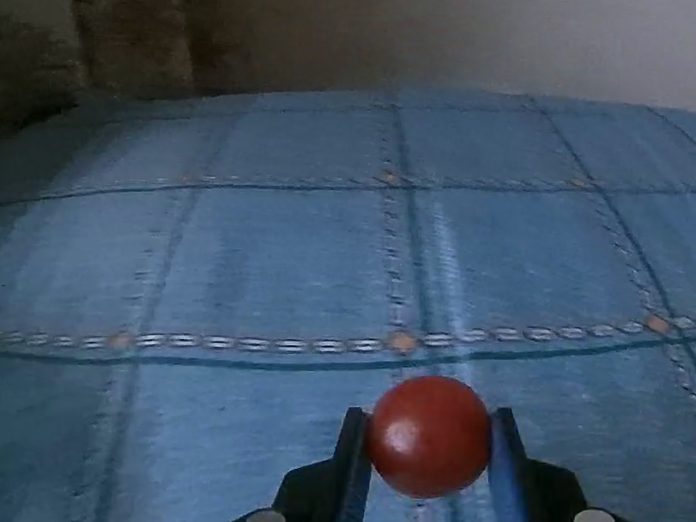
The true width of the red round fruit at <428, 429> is 26 millimeters.
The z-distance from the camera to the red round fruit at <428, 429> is 107 millimeters.
